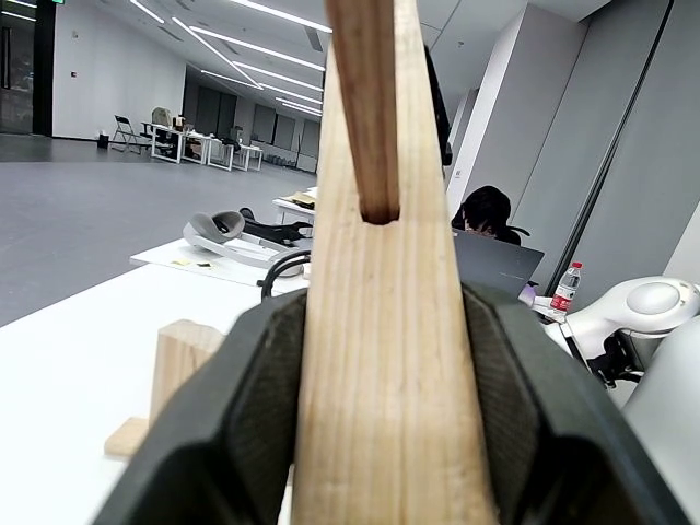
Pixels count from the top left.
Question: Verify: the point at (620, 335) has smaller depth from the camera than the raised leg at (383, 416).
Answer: No

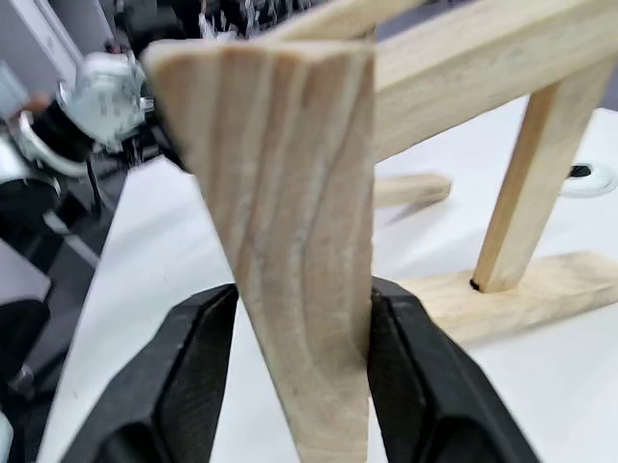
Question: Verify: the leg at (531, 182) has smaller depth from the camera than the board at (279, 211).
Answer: No

